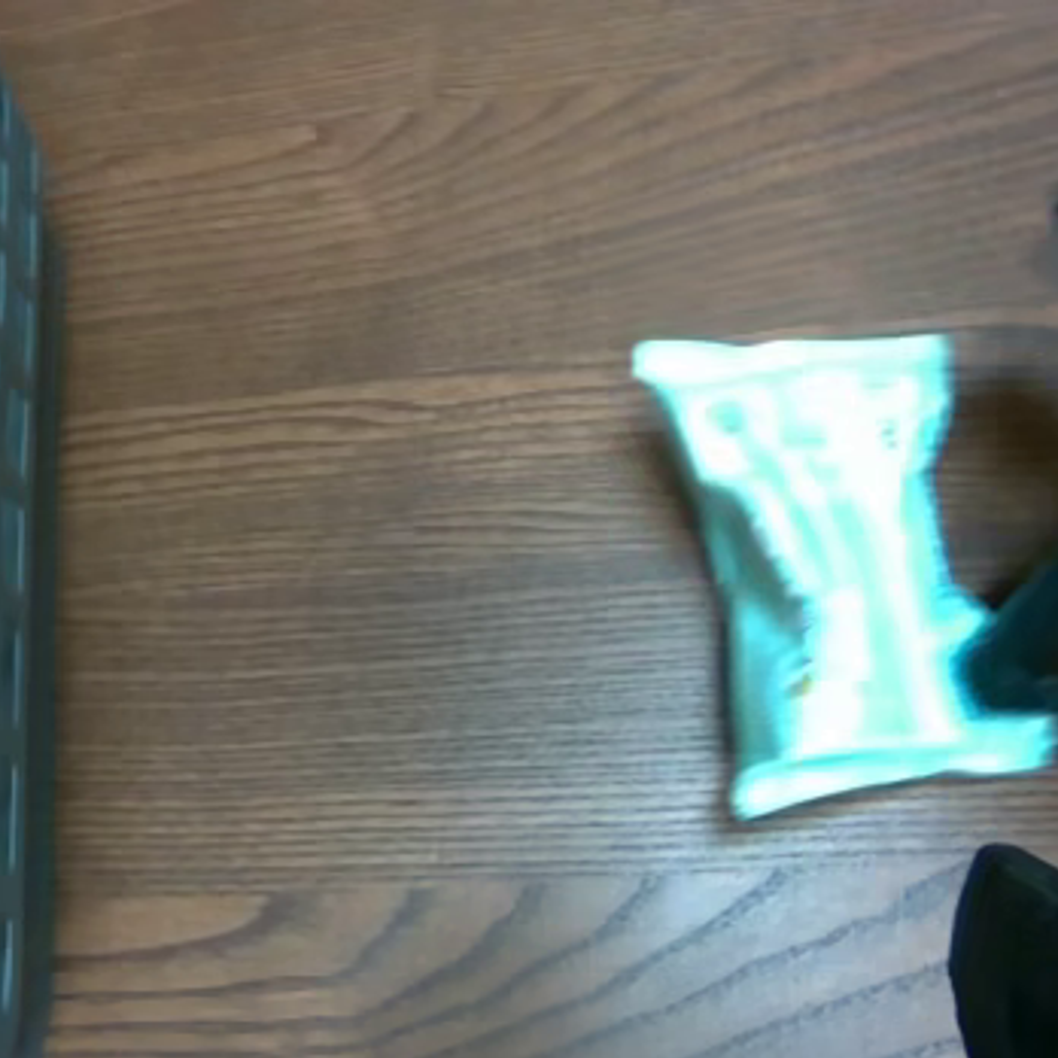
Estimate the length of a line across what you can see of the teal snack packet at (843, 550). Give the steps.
Real size ≈ 12.2 cm
Edge pixels: (796, 343), (896, 778)
Size in the image = sqrt((896 - 796)^2 + (778 - 343)^2) = 446 px
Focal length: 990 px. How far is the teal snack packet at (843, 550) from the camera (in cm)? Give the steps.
Distance from the camera = focal length * real size / size in the image = 990 * 12.2 / 446 = 27.1 cm
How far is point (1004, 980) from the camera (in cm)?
7.8
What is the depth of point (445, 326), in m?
0.335
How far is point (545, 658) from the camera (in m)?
0.284
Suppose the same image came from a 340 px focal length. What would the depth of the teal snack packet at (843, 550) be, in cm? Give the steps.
Distance from the camera = focal length * real size / size in the image = 340 * 12.2 / 446 = 9.3 cm
